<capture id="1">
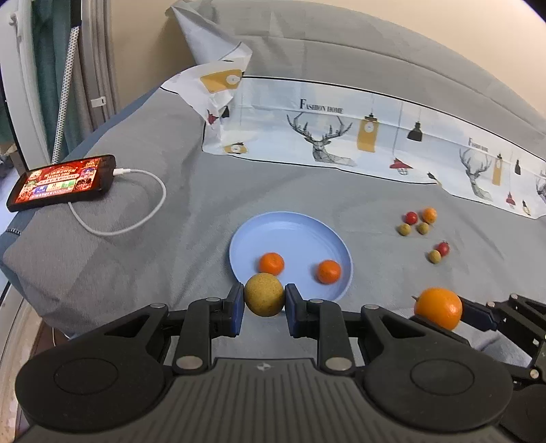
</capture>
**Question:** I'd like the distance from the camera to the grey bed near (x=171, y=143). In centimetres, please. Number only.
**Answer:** 39.5

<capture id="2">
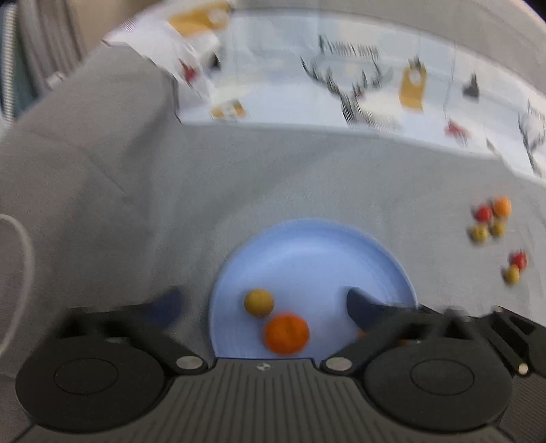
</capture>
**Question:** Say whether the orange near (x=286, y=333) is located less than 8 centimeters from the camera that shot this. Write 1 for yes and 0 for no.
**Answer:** 0

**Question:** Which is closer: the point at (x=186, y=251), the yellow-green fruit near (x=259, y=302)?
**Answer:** yellow-green fruit near (x=259, y=302)

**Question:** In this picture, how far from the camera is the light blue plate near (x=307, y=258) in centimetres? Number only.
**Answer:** 25.4

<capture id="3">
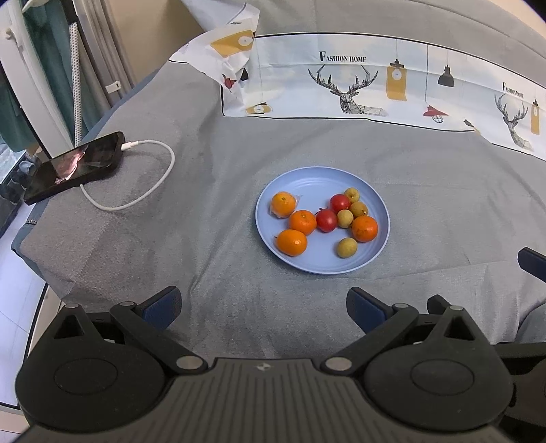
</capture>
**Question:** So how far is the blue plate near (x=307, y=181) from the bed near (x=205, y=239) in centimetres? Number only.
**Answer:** 19.0

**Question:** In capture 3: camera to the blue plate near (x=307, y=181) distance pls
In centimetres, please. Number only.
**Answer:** 41.3

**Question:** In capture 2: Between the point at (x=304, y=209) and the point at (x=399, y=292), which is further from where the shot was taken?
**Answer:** point at (x=304, y=209)

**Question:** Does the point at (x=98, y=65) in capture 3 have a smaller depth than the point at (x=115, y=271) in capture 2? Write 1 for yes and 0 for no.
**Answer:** 0

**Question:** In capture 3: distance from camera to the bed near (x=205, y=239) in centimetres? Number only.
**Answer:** 36.8

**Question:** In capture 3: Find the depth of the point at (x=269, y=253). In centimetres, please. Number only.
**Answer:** 34.6

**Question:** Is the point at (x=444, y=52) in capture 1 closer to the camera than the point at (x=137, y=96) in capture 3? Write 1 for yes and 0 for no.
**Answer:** 0

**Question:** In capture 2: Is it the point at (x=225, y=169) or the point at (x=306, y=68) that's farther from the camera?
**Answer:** point at (x=306, y=68)

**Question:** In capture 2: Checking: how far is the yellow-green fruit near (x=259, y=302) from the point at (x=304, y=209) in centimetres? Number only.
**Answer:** 13.0

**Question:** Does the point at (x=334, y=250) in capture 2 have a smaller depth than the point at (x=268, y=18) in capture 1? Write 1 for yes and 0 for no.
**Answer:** 1

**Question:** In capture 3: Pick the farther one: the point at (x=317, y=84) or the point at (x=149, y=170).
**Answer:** point at (x=317, y=84)

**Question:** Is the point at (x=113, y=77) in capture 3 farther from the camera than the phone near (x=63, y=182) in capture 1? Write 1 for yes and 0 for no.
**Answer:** 1

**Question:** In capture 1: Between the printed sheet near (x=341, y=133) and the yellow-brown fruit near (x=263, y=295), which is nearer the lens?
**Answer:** yellow-brown fruit

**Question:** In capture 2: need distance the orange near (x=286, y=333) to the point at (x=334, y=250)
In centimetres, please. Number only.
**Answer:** 10.5

